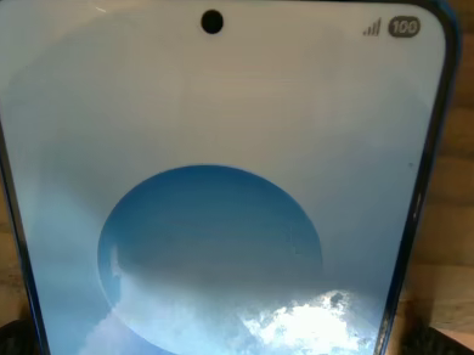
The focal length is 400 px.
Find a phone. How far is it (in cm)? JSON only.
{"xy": [215, 116], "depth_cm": 6.5}
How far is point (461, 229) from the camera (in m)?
0.082
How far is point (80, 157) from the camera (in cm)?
6.8
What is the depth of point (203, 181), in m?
0.070
